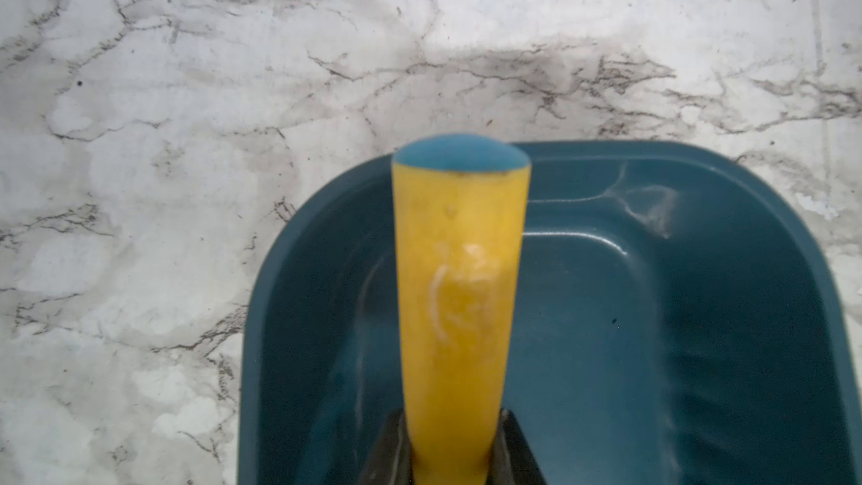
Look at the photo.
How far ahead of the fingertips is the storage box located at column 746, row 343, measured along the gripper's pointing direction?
2.6cm along the approach axis.
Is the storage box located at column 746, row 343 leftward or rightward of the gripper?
My answer: right.
